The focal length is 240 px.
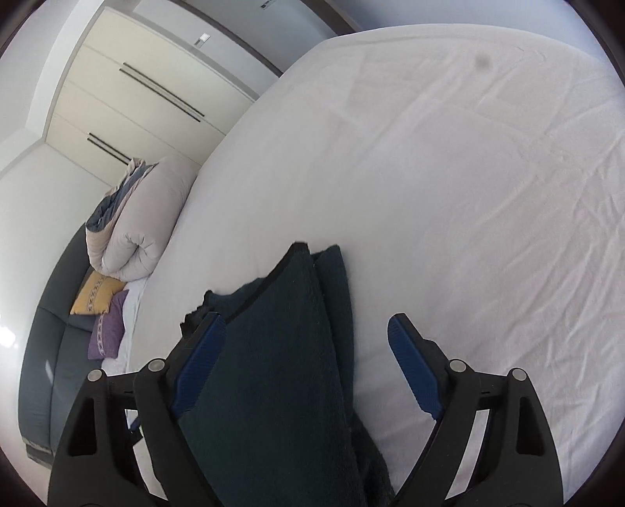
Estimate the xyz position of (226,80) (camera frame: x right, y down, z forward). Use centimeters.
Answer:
(-81.2, -179.0, 193.8)

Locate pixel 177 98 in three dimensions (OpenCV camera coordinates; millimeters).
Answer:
(-1343, -1629, 1886)

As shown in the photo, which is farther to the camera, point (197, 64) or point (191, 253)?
point (197, 64)

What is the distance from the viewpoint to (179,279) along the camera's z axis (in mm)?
698

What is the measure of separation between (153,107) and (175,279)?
2320mm

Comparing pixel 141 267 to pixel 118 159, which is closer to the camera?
pixel 141 267

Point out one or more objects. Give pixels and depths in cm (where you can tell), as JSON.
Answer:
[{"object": "rolled beige duvet", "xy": [141, 222]}, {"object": "purple cushion", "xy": [107, 332], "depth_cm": 108.1}, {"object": "yellow cushion", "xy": [97, 298]}, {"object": "grey sofa", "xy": [51, 351]}]

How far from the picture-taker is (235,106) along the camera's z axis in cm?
216.2

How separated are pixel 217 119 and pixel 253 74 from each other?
26.59 inches

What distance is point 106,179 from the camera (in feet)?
6.945

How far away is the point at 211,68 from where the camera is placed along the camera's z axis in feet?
5.873

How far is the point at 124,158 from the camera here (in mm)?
2077

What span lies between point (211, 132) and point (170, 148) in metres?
0.518

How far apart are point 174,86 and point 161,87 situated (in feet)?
0.499

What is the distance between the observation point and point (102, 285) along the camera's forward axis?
128.1 cm

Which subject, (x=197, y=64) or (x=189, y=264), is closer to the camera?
(x=189, y=264)

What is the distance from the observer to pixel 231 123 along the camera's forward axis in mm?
2280

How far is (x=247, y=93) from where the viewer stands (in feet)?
7.097
